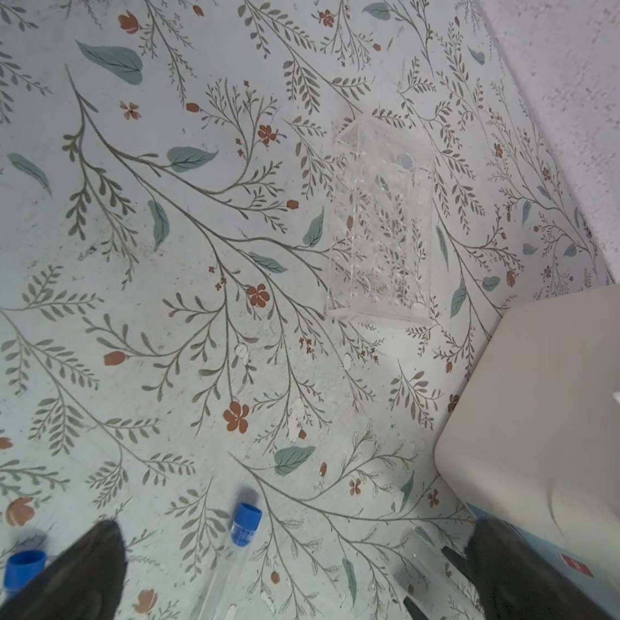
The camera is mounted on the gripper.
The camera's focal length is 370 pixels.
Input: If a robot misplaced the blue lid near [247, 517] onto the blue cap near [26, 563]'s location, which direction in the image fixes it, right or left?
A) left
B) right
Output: B
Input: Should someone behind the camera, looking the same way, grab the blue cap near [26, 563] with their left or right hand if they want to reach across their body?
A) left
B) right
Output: B
